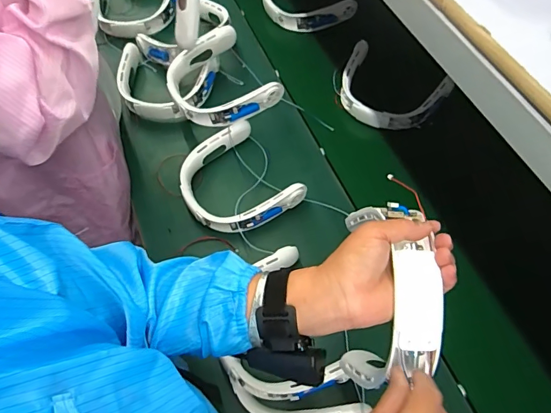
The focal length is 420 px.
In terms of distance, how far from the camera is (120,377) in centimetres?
27.4

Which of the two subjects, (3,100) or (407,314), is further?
(3,100)

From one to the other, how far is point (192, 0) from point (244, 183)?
368mm

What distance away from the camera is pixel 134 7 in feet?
3.801

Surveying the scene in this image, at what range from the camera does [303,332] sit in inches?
14.64

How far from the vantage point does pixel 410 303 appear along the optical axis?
1.196 feet

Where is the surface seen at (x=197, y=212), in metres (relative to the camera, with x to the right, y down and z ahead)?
(-0.146, 0.012, 0.783)

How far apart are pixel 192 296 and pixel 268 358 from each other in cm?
9.4

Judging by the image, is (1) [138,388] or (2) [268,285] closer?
(1) [138,388]

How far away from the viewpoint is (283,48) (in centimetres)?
114.2

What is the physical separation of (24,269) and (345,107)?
799mm

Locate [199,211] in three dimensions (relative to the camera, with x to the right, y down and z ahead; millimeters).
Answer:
(-142, 10, 782)

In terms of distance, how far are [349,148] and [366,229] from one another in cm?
59.1

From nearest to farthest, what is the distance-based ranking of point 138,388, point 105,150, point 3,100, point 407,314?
point 138,388 < point 407,314 < point 3,100 < point 105,150

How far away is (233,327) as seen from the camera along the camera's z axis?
37.4cm

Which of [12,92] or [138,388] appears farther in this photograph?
[12,92]

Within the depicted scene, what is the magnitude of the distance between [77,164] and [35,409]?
1.873ft

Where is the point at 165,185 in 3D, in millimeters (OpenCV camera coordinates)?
(-222, -42, 840)

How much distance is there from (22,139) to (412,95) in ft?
2.495

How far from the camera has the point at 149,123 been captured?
974 millimetres

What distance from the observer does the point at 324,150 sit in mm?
933

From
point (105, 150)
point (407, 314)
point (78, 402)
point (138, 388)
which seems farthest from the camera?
point (105, 150)

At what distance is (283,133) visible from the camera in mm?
952
